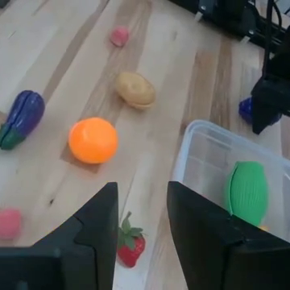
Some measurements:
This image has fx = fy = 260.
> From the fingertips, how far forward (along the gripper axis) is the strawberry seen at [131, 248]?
In the gripper's forward direction, the gap from the tips to the strawberry seen at [131, 248] measures 104 millimeters.
